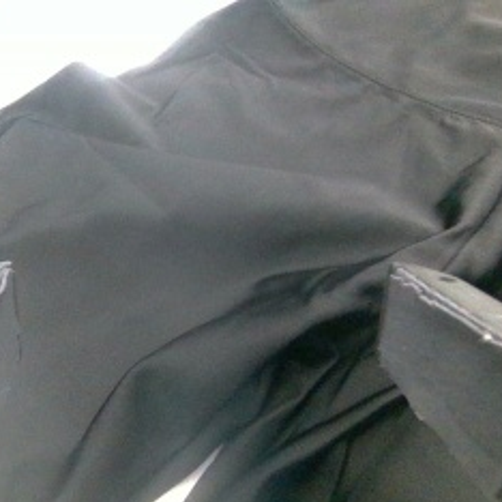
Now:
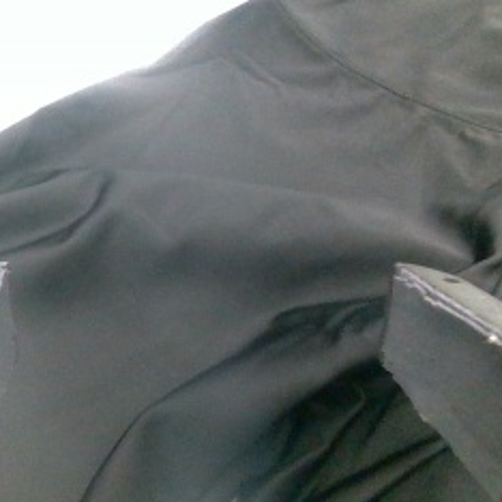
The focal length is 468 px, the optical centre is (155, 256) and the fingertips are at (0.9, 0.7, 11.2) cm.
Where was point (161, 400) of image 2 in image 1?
[149, 356]
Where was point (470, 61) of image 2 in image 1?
[452, 53]
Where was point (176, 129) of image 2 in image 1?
[171, 116]
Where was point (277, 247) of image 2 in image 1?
[261, 220]
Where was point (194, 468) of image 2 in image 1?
[180, 417]
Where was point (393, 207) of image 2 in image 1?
[372, 184]
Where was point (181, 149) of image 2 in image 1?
[175, 135]
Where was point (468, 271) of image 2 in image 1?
[432, 239]
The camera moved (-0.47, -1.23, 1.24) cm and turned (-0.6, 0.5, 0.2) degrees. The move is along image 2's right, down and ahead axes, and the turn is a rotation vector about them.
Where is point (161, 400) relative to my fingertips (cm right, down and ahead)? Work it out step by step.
Same point in image 1: (149, 356)
Lens distortion: small
Corrected for the turn = (149, 356) rotated by (0.6, -0.5, -0.2) degrees = (145, 351)
Shift in y = 351 − 400 = -49 px
Pixels from centre = 351 − 256 = 95 px
Depth = (focal length × move down − pixels from centre × move ahead) / shift = (468 × (-1.23) − 95 × 1.24) / (-49) = (-575.64 − 117.8) / (-49) = -693.44 / (-49) = 14.2 cm
Right of the camera = (x − centre x) × depth / focal length = (161 − 155) × 14.2 / 468 = 0.2 cm
Down from the camera = (y − centre y) × depth / focal length = (400 − 256) × 14.2 / 468 = 4.4 cm
Offset = (right, down, depth) − fingertips = (0.2, 4.4, 14.2) − (0.9, 0.7, 11.2) = (-0.7, 3.7, 3.0) cm
Between the fingers? no
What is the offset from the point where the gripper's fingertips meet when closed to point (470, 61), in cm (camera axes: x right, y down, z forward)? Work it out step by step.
Same point in image 1: (452, 53)
Lens distortion: small
Corrected for the turn = (452, 53) rotated by (0.6, -0.5, -0.2) degrees = (447, 47)
Shift in x = 447 − 470 = -23 px
Pixels from centre = 447 − 155 = 292 px
Depth = (focal length × move right − pixels from centre × move ahead) / shift = (468 × (-0.47) − 292 × 1.24) / (-23) = (-219.96 − 362.08) / (-23) = -582.04 / (-23) = 25.3 cm
Right of the camera ≈ 17.2 cm
Down from the camera ≈ -10.7 cm
Offset = (right, down, depth) − fingertips = (17.2, -10.7, 25.3) − (0.9, 0.7, 11.2) = (16.3, -11.4, 14.1) cm
Between the fingers? no
